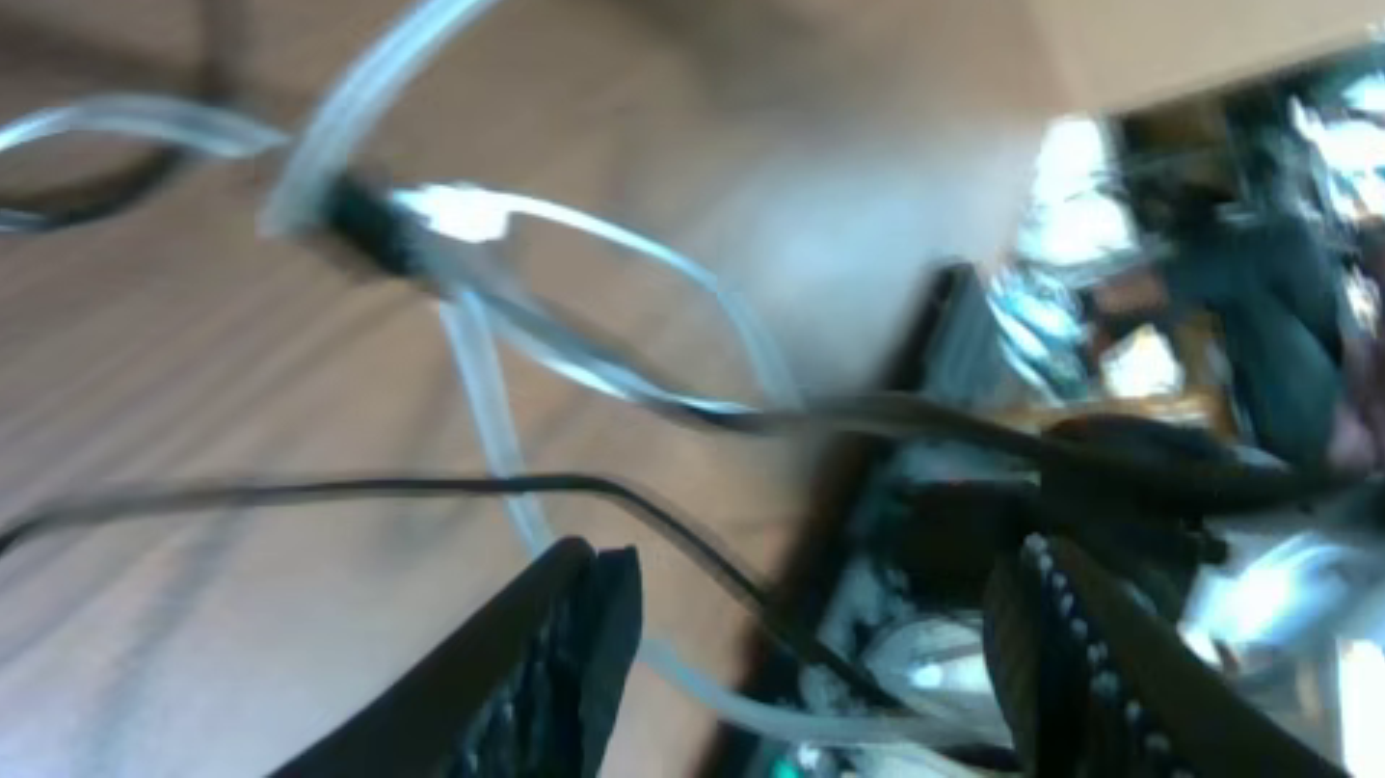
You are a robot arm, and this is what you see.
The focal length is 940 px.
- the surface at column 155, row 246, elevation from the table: 0.000 m
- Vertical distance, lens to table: 0.264 m
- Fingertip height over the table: 0.206 m
